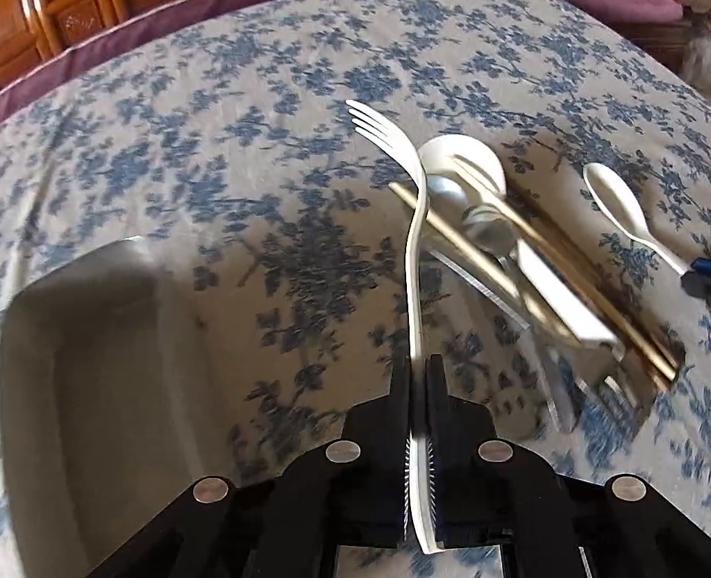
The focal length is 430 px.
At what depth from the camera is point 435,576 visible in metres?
0.159

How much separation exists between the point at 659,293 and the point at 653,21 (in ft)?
3.168

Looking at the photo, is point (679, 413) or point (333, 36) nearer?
point (679, 413)

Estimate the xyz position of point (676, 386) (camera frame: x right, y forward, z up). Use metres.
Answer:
(0.177, 0.186, -0.059)

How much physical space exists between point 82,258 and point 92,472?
12.1 centimetres

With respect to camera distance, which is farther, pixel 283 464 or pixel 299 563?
pixel 283 464

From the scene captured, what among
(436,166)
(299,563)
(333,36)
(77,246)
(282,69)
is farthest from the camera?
(333,36)

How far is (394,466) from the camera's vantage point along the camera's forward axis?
0.078m

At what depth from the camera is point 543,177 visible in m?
0.273

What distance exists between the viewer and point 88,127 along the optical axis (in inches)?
14.63

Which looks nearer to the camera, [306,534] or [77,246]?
[306,534]

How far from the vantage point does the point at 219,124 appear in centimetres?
33.6

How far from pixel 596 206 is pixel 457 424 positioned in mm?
236

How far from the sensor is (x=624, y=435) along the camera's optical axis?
0.587 ft

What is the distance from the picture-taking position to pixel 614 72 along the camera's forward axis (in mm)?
347

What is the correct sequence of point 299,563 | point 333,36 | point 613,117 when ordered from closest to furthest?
point 299,563 → point 613,117 → point 333,36

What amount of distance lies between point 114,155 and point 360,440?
1.207 ft

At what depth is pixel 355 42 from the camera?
1.290 feet

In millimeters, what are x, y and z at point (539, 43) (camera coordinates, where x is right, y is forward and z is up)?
(194, 379, 269)

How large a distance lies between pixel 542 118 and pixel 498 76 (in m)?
0.071

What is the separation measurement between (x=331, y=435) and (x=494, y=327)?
0.102m

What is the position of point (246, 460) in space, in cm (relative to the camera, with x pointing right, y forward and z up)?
(-5.6, 19.7, -8.5)

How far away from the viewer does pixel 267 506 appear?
69mm
